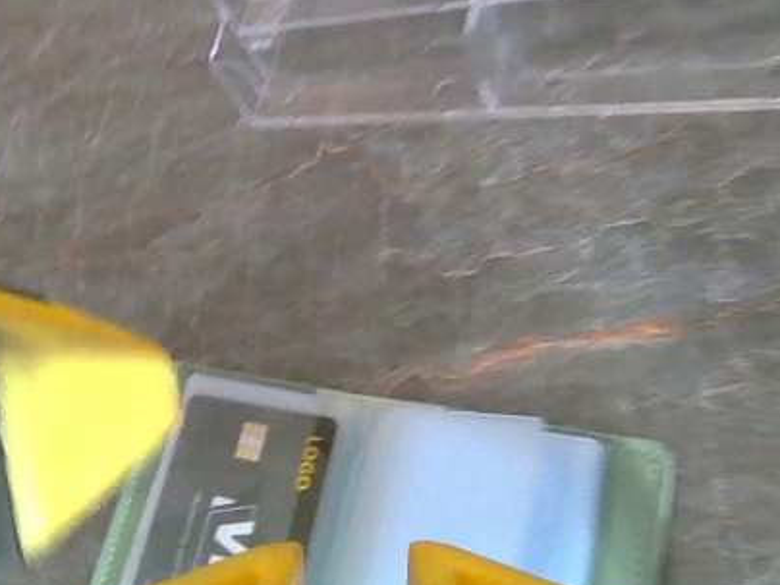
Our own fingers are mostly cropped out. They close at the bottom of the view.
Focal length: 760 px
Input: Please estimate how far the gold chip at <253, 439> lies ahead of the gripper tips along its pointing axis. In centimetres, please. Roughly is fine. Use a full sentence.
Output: Looking down the gripper's axis, the fingertips are behind the gold chip at <253, 439> by 12 cm.
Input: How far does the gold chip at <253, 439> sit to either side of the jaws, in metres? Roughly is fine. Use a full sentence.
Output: Seen from the wrist camera, the gold chip at <253, 439> is offset from the fingertips by 0.03 m left.
